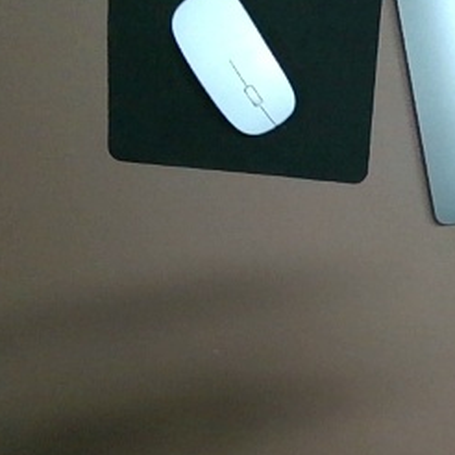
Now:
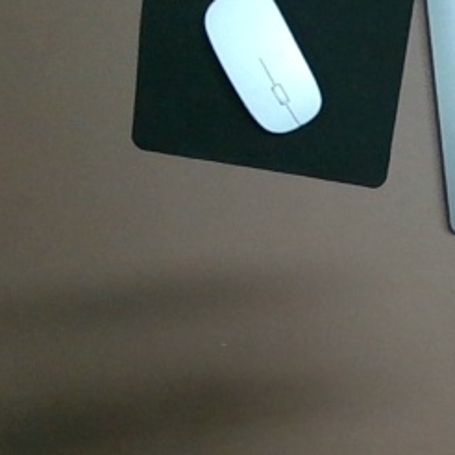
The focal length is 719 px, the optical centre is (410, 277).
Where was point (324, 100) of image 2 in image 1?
[298, 99]
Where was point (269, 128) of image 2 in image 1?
[245, 130]
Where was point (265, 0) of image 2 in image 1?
[230, 1]
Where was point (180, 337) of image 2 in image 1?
[172, 347]
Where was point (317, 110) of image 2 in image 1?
[291, 109]
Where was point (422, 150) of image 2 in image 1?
[402, 142]
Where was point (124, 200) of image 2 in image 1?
[106, 213]
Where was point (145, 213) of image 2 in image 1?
[127, 225]
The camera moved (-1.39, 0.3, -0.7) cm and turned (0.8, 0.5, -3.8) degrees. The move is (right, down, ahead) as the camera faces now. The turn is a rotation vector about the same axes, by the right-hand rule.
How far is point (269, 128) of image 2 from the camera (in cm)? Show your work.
Match in image 1: (245, 130)
Lens distortion: small
Without the rotation = (245, 130) rotated by (-0.8, -0.5, 3.8) degrees = (249, 129)
Disparity in x = 249 - 269 = -20 px
Pixels from centre = 249 - 410 = -161 px
Depth = (focal length * move right - pixels from centre * move ahead) / disparity = (719 * (-1.39) - (-161) * (-0.7)) / (-20) = (-999.41 - 112.7) / (-20) = -1112.11 / (-20) = 55.6 cm
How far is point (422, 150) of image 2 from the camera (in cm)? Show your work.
Match in image 1: (402, 142)
Lens distortion: small
Without the rotation = (402, 142) rotated by (-0.8, -0.5, 3.8) degrees = (404, 152)
Disparity in x = 404 - 422 = -18 px
Pixels from centre = 404 - 410 = -6 px
Depth = (focal length * move right - pixels from centre * move ahead) / disparity = (719 * (-1.39) - (-6) * (-0.7)) / (-18) = (-999.41 - 4.2) / (-18) = -1003.61 / (-18) = 55.8 cm
